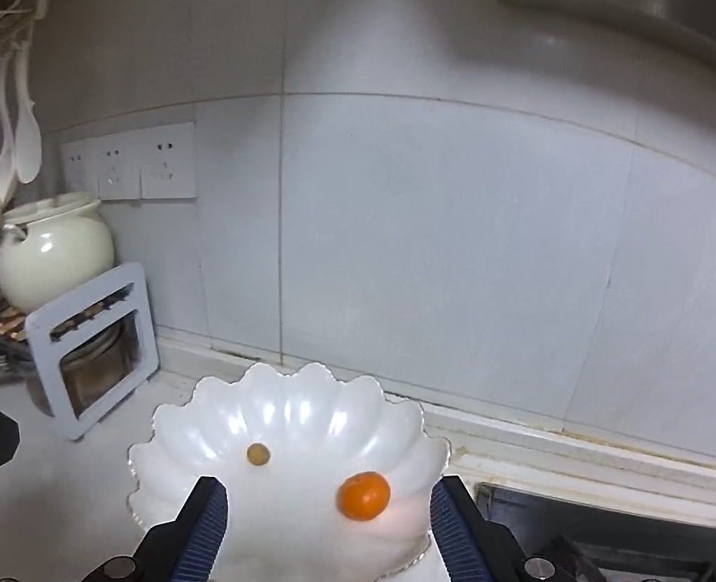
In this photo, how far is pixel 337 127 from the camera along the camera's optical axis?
39.2 centimetres

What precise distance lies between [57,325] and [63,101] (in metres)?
0.357

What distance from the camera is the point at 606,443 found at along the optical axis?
0.408 m

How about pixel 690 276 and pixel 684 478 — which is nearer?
pixel 690 276

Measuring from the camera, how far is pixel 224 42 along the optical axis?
38.8cm

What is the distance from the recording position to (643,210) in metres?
0.326

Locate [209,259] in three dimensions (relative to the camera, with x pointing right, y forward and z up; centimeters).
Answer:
(-17.5, 48.9, 4.1)

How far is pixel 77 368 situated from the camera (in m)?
0.413

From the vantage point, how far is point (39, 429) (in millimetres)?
409

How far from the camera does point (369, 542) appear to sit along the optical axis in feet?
1.033

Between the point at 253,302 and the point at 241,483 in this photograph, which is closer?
the point at 241,483

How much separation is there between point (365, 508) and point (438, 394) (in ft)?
0.553

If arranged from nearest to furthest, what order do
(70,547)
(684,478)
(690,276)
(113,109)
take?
(70,547) → (690,276) → (684,478) → (113,109)

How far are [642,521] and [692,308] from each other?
234 millimetres

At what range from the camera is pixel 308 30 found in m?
0.362

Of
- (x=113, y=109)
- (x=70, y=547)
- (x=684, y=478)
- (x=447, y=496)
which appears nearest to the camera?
(x=447, y=496)

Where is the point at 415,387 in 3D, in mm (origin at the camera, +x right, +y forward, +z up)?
(65, 464, -106)

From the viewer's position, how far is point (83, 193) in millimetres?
481

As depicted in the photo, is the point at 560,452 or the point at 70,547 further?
the point at 560,452

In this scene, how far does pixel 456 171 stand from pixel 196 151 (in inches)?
11.05

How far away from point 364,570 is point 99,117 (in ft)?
1.991

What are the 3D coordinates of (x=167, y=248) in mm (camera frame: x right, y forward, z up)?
(-237, 502, 60)

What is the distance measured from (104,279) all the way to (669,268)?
59.4 cm
